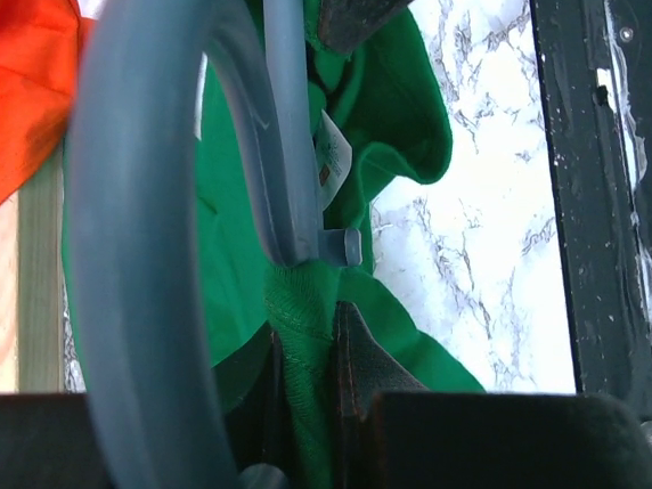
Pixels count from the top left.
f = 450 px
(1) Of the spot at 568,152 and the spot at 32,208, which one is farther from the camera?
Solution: That would be the spot at 568,152.
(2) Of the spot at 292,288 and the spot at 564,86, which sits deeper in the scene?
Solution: The spot at 564,86 is deeper.
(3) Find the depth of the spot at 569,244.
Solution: About 36.1 cm from the camera.
